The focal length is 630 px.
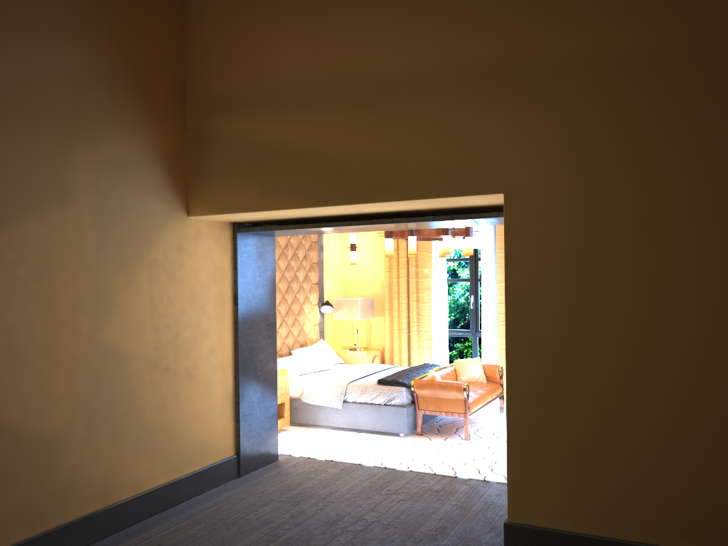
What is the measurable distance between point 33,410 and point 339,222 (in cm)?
249

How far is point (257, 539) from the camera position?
413 centimetres

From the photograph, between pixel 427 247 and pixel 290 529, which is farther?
pixel 427 247

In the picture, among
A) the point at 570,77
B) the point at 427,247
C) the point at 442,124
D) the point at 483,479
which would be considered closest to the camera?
the point at 570,77

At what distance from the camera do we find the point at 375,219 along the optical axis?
5313mm

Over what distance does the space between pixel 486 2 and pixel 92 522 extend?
4132 mm

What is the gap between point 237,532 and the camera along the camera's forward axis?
423cm

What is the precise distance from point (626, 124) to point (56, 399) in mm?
3740

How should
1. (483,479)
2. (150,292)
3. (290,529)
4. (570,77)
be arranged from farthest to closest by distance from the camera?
(483,479), (150,292), (290,529), (570,77)

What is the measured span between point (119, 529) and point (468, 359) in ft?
15.5

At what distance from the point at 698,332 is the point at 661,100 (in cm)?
127

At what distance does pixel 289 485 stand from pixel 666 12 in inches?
168

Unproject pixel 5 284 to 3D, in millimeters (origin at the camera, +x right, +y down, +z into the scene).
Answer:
(-2040, -13, 3585)

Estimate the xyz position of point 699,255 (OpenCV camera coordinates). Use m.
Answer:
(1.79, -0.16, 3.37)

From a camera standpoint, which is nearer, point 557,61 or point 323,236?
point 557,61

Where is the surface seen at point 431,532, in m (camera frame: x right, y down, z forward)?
(0.45, 1.64, 4.20)

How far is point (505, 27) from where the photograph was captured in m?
3.82

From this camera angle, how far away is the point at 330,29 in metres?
4.35

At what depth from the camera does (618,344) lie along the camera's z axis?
3559 millimetres

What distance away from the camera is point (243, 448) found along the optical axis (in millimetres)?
5475

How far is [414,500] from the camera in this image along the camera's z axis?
4.80 m

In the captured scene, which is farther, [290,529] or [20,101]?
[290,529]

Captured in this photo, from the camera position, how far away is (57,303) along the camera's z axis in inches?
153
